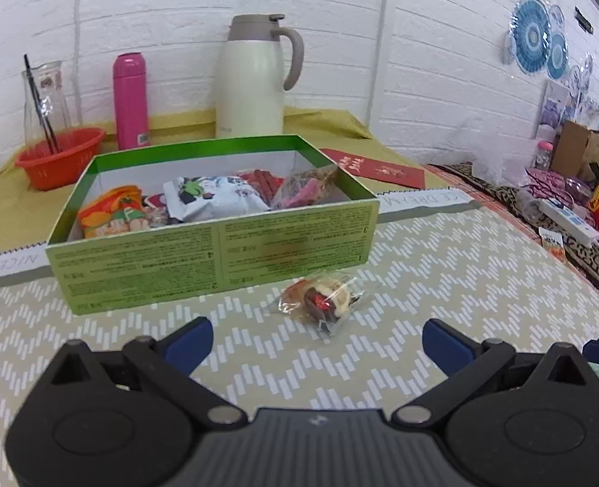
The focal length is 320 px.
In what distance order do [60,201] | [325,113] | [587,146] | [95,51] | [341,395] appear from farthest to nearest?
[587,146], [325,113], [95,51], [60,201], [341,395]

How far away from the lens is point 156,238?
0.214 metres

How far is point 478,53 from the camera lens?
743 millimetres

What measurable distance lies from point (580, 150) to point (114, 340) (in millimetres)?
1594

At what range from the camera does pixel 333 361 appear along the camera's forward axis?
215 mm

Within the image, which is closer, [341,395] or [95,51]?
[341,395]

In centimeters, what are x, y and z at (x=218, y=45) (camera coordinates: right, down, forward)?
(-16.9, -39.4, 54.5)

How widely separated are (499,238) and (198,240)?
37.3 cm

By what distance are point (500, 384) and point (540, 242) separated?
0.633 metres

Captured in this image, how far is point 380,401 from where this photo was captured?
0.188 meters

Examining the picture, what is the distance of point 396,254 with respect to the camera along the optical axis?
326mm

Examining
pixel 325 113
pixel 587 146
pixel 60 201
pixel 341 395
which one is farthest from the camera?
pixel 587 146

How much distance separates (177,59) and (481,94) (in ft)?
2.898

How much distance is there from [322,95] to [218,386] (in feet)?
2.179

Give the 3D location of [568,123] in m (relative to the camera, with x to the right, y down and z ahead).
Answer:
(1.178, -0.540, 0.981)

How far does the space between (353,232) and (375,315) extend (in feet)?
0.246

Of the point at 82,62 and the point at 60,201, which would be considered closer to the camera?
the point at 60,201

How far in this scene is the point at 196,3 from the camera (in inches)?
18.73

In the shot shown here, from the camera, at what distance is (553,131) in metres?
1.058

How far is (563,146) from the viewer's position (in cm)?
102.5

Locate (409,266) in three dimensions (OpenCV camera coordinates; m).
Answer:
(0.110, 0.024, 0.310)

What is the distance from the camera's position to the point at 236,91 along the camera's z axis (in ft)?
1.694
